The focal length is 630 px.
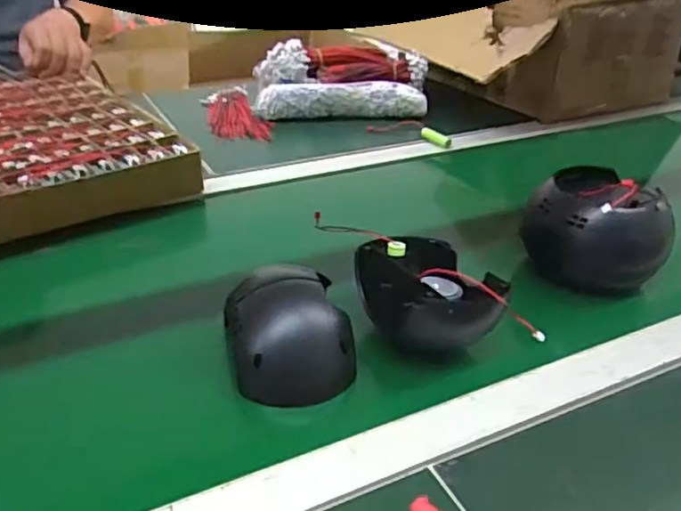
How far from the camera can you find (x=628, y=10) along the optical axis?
0.980 m

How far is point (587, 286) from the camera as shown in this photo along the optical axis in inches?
23.45

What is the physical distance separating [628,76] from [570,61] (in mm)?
146

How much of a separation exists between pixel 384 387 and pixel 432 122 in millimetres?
778

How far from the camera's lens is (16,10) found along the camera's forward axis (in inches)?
41.87

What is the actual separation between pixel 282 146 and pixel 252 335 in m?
0.500

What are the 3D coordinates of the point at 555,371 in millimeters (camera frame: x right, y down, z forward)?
(168, 91, 501)

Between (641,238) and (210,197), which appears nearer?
(641,238)

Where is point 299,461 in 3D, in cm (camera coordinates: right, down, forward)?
(-2.7, 13.5, 41.2)

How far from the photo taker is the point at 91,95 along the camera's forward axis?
2.945 feet

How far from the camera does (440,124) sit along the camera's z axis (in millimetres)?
1200

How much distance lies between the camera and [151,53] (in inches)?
76.04

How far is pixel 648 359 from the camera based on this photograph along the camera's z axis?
52.3 cm

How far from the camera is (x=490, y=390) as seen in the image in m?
0.477

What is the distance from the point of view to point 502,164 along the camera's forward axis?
111.4 centimetres

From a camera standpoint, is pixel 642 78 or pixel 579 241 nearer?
pixel 579 241

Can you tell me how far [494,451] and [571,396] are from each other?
3.30 inches

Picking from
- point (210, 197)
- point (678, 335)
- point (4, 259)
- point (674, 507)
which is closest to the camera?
point (674, 507)

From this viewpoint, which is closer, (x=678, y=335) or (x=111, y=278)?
(x=678, y=335)

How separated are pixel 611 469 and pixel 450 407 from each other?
0.109 m

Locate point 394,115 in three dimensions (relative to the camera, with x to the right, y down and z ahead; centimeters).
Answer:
(8.5, -22.0, 99.7)

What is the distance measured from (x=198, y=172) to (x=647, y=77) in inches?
30.84

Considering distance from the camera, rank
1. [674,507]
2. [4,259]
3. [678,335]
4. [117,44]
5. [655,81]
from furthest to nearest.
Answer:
[117,44] → [655,81] → [4,259] → [678,335] → [674,507]
